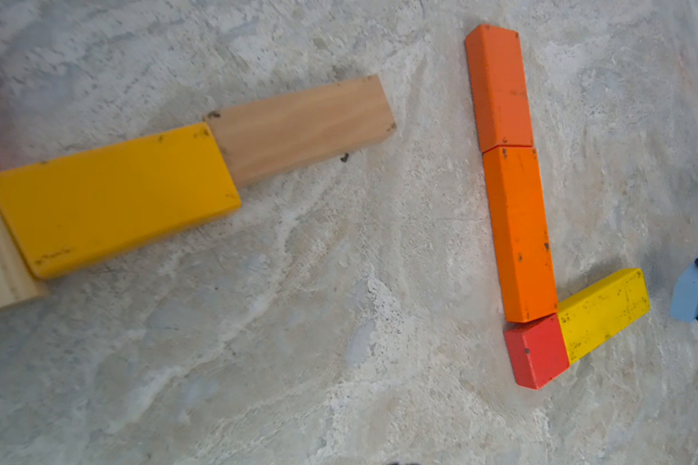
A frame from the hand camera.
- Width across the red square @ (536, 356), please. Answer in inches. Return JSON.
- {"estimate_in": 1.3}
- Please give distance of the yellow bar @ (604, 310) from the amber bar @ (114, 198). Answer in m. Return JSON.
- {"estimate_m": 0.248}
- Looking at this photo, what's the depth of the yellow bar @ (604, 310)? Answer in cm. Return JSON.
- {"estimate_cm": 23.5}
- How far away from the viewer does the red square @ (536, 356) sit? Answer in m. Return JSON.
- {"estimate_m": 0.203}
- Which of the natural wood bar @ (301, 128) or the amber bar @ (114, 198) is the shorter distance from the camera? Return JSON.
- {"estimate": "amber bar"}
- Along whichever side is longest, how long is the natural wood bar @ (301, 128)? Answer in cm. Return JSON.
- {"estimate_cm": 7.3}
